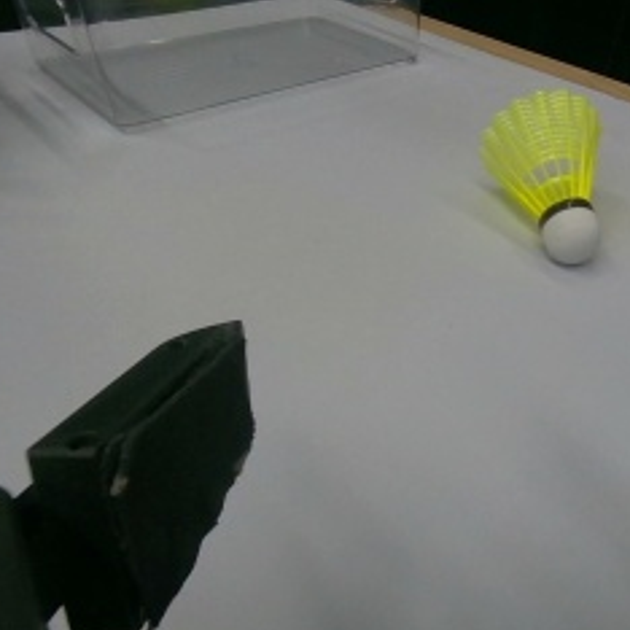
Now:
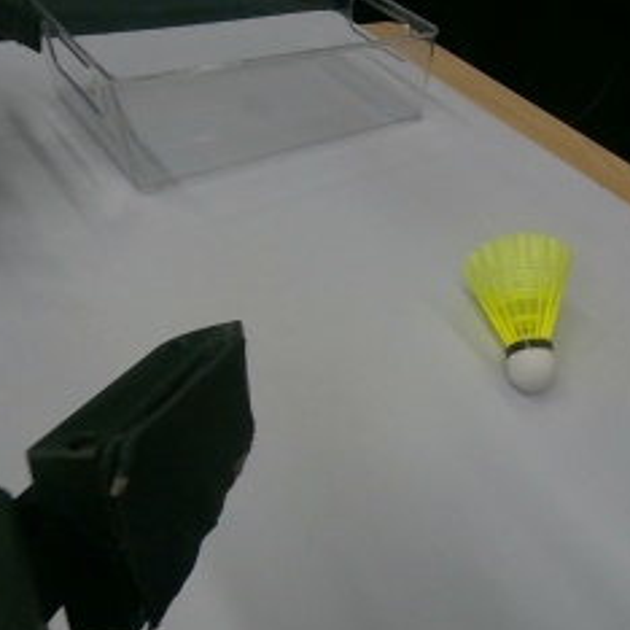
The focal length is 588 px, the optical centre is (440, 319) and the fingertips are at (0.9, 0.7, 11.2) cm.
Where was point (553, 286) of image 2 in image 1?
[584, 145]
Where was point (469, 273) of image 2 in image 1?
[487, 152]
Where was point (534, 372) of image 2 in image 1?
[576, 235]
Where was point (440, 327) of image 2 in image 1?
[460, 218]
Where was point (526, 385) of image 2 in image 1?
[567, 257]
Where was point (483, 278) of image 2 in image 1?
[503, 151]
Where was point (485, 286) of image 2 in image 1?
[507, 159]
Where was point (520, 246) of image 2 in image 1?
[540, 104]
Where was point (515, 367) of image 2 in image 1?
[553, 233]
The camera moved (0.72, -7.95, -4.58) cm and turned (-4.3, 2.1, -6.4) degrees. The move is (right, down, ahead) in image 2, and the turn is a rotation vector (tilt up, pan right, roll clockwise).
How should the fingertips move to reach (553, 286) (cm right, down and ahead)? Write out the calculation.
Match in image 1: (584, 145)
Lens distortion: small
Corrected for the turn = (584, 145) rotated by (4.3, -2.1, 6.4) degrees = (586, 114)
Shift in y = 114 - 286 = -172 px
Pixels from centre = 114 - 319 = -205 px
Depth = (focal length * move down - pixels from centre * move ahead) / shift = (588 * (-7.95) - (-205) * (-4.58)) / (-172) = (-4674.6 - 938.9) / (-172) = -5613.5 / (-172) = 32.6 cm
Right of the camera = (x - centre x) * depth / focal length = (553 - 440) * 32.6 / 588 = 6.3 cm
Down from the camera = (y - centre y) * depth / focal length = (286 - 319) * 32.6 / 588 = -1.8 cm
From the fingertips = (right, down, depth) - fingertips = (6.3, -1.8, 32.6) - (0.9, 0.7, 11.2) = (5.4, -2.5, 21.4) cm
Is that point where the fingertips would close? no
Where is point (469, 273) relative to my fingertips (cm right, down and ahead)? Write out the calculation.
Match in image 1: (487, 152)
Lens distortion: small
Corrected for the turn = (487, 152) rotated by (4.3, -2.1, 6.4) degrees = (487, 109)
Shift in y = 109 - 273 = -164 px
Pixels from centre = 109 - 319 = -210 px
Depth = (focal length * move down - pixels from centre * move ahead) / shift = (588 * (-7.95) - (-210) * (-4.58)) / (-164) = (-4674.6 - 961.8) / (-164) = -5636.4 / (-164) = 34.4 cm
Right of the camera = (x - centre x) * depth / focal length = (469 - 440) * 34.4 / 588 = 1.7 cm
Down from the camera = (y - centre y) * depth / focal length = (273 - 319) * 34.4 / 588 = -2.7 cm
From the fingertips = (right, down, depth) - fingertips = (1.7, -2.7, 34.4) - (0.9, 0.7, 11.2) = (0.8, -3.4, 23.2) cm
Is that point where the fingertips would close? no
